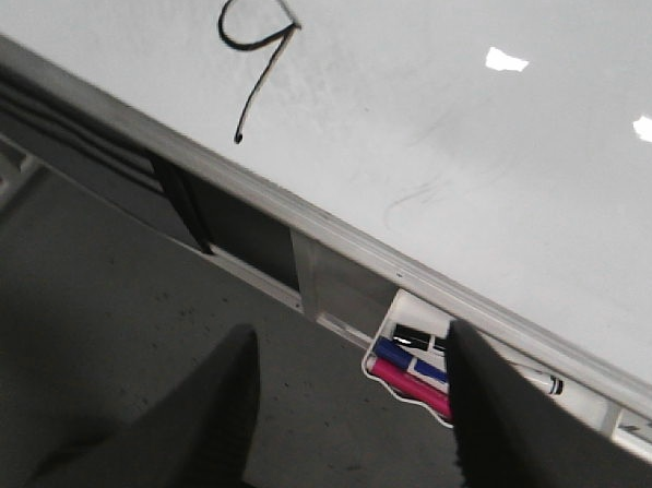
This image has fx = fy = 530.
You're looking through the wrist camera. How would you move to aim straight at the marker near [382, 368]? Roughly 1.1 in right and 8.0 in down.
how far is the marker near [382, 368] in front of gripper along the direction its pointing 10.7 in from the fingertips.
